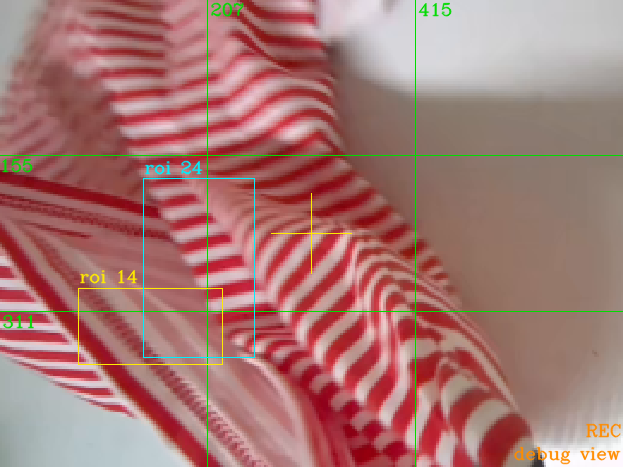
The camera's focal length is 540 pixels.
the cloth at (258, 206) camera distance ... 21.7cm
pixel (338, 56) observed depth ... 23.5cm
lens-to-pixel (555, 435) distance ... 18.9cm
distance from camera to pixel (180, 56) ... 25.9cm
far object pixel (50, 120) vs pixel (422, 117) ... pixel (50, 120)
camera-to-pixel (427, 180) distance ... 21.3cm
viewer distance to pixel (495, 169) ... 19.3cm
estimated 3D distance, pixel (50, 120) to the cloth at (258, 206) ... 14.9cm
